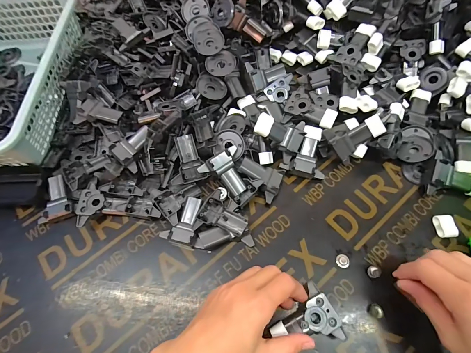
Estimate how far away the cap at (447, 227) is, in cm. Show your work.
Edge pixels: (432, 217), (458, 236)
Real size ≈ 3.7 cm
Apparent size = √((458 - 432)² + (236 - 217)²) = 32 px
Focal length ≈ 260 px
Distance from the camera = focal length · real size / apparent size = 260 · 3.7 / 32 = 30.1 cm
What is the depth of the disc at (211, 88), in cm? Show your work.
Edge pixels: (196, 88), (227, 88)
Real size ≈ 4.3 cm
Apparent size = 227 - 196 = 31 px
Distance from the camera = focal length · real size / apparent size = 260 · 4.3 / 31 = 36.1 cm
